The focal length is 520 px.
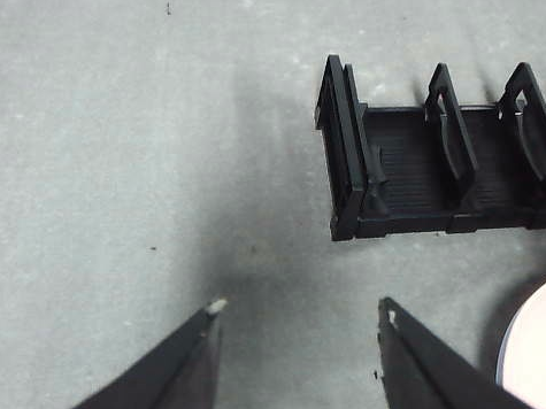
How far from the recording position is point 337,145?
391 millimetres

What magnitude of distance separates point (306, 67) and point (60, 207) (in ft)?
0.807

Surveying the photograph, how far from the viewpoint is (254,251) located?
1.299 feet

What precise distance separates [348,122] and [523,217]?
16.8 centimetres

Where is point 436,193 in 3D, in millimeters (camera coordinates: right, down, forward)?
(134, -9, 423)

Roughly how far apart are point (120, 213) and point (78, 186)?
1.60 inches

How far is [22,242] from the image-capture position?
390 millimetres

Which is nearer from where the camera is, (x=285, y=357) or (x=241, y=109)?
(x=285, y=357)

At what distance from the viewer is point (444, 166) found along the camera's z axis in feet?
1.384

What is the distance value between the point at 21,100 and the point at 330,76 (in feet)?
0.856

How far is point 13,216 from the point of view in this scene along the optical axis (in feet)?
1.312

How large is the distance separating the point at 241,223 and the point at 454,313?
0.173m

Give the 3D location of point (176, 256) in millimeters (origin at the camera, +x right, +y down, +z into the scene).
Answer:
(-71, 39, 391)

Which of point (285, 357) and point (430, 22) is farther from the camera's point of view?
point (430, 22)

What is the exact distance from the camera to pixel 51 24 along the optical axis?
49.3 cm

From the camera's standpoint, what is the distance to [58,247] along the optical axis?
0.390 metres

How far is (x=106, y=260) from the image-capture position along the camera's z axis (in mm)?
387

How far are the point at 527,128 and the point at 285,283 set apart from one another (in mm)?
234

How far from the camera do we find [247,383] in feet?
1.152

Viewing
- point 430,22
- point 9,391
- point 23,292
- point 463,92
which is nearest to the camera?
point 9,391

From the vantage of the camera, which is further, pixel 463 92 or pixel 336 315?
pixel 463 92

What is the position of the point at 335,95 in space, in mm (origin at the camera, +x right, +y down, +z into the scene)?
(46, -80, 379)

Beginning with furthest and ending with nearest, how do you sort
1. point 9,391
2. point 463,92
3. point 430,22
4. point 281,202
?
point 430,22
point 463,92
point 281,202
point 9,391
